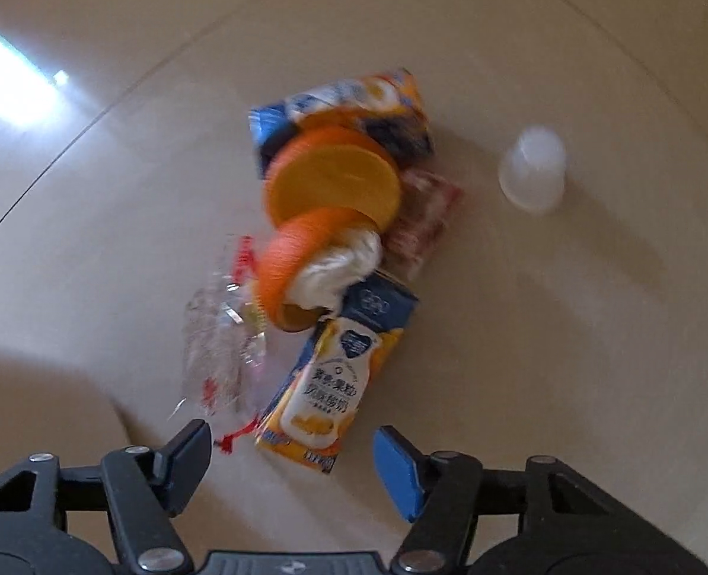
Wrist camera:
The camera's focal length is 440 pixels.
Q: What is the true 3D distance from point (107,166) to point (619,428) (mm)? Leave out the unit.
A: 438
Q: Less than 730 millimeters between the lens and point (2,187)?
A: yes
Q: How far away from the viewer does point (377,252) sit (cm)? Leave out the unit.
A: 21.8
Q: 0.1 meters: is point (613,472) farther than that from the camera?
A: yes
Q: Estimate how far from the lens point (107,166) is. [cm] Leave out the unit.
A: 33.3
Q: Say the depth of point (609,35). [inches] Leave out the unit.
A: 11.2
